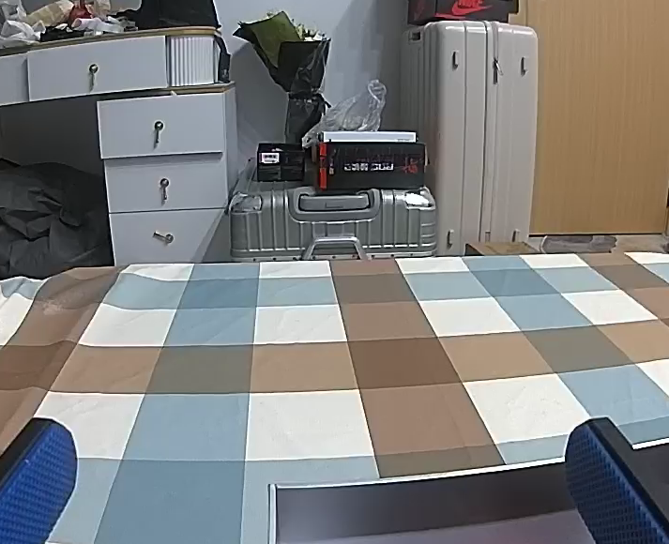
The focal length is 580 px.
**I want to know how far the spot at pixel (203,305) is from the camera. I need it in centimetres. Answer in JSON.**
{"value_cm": 45}

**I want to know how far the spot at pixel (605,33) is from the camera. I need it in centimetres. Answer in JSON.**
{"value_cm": 183}

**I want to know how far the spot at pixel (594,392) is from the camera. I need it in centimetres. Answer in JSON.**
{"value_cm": 32}

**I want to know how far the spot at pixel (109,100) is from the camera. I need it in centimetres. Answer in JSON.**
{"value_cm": 134}

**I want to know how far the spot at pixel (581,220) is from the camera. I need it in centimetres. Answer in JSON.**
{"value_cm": 206}

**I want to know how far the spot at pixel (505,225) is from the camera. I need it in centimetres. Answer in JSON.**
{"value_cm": 151}

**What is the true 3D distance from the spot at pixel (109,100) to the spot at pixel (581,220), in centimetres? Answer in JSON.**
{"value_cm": 169}

